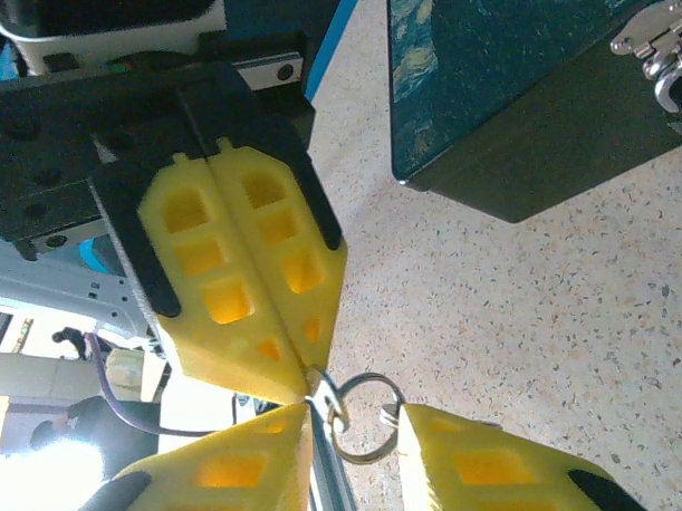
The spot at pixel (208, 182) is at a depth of 4.1 in.
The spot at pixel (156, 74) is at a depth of 4.4 in.
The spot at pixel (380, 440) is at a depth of 12.5 in.
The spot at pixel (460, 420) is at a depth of 3.1 in.
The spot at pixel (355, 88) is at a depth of 19.9 in.
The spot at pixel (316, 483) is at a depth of 14.6 in.
